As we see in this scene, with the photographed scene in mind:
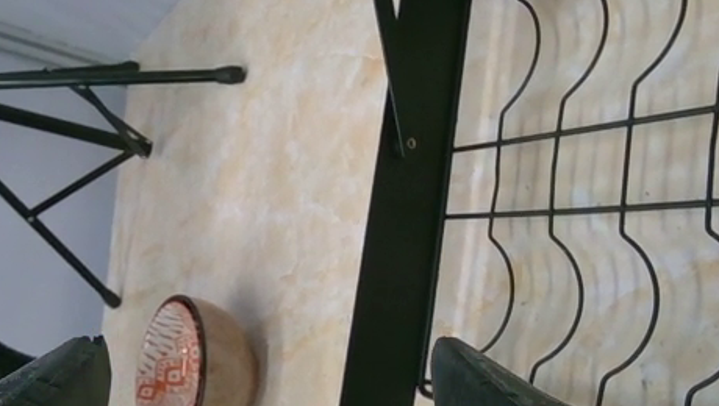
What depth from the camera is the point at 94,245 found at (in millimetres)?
926

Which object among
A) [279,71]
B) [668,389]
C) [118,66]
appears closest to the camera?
[668,389]

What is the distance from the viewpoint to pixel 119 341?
0.809m

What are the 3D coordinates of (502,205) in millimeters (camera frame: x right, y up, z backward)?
(76, -2, -375)

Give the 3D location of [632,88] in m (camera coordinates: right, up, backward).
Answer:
(0.125, 0.052, -0.332)

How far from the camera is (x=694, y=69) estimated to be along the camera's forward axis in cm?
31.2

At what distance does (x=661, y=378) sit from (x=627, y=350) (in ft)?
0.063

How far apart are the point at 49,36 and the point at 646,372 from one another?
90.9cm

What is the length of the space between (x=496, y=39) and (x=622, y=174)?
0.113 meters

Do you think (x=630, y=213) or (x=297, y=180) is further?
(x=297, y=180)

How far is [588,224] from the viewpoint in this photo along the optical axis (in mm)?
336

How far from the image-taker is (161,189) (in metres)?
0.787

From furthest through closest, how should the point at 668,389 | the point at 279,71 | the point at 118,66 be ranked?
the point at 118,66 > the point at 279,71 > the point at 668,389

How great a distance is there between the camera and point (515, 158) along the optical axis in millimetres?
375

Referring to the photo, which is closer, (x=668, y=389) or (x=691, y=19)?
(x=668, y=389)

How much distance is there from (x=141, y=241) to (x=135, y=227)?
0.032 metres

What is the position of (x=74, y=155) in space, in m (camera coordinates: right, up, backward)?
(-0.412, 0.070, -0.944)

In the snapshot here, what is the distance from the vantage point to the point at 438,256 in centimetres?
37.2

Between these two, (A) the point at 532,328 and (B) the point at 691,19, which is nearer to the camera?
(B) the point at 691,19

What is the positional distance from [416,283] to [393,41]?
12.5cm

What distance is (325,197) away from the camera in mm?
516

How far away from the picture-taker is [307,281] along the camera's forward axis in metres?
0.513

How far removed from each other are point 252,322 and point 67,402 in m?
0.459
